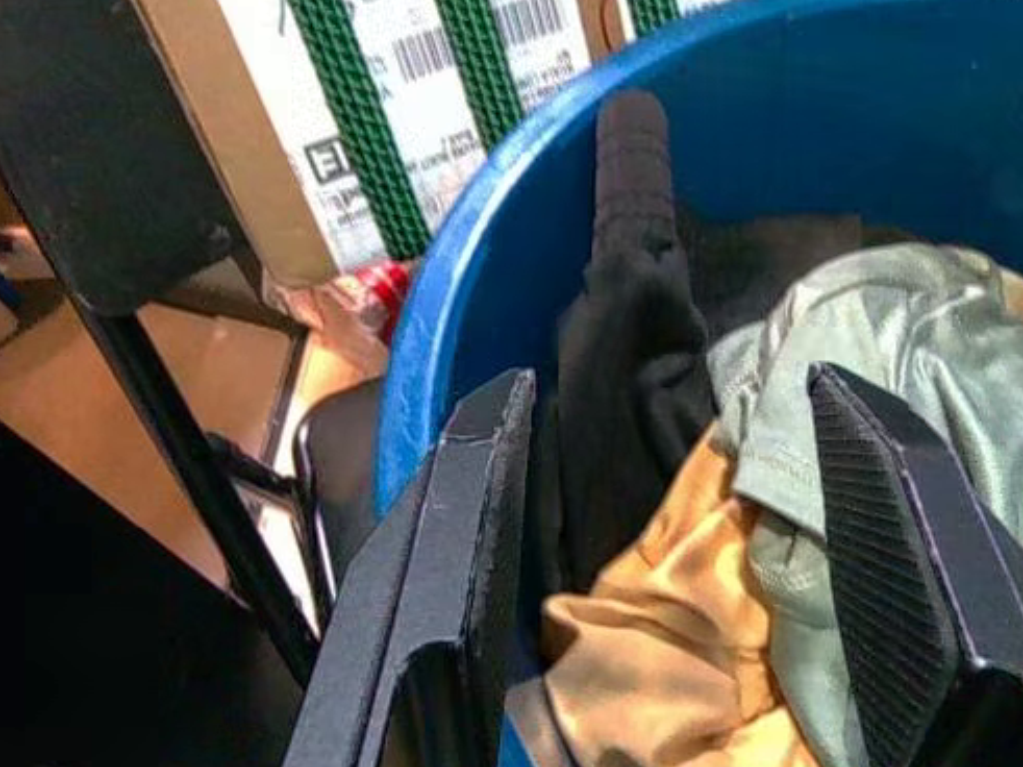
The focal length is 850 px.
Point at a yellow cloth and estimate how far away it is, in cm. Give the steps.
Position in the image: (663, 688)
Opposite edges: (552, 667), (765, 610)
Size in the image = √((765 − 552)² + (667 − 610)²) = 220 px
Real size ≈ 5.6 cm
Depth = focal length × real size ÷ size in the image = 850 × 5.6 ÷ 220 = 21.6 cm
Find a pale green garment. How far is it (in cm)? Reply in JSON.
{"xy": [982, 351], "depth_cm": 24.5}
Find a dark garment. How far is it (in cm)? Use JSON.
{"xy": [630, 409], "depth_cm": 23.4}
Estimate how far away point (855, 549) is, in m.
0.090
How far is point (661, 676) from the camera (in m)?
0.208
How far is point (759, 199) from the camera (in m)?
0.289
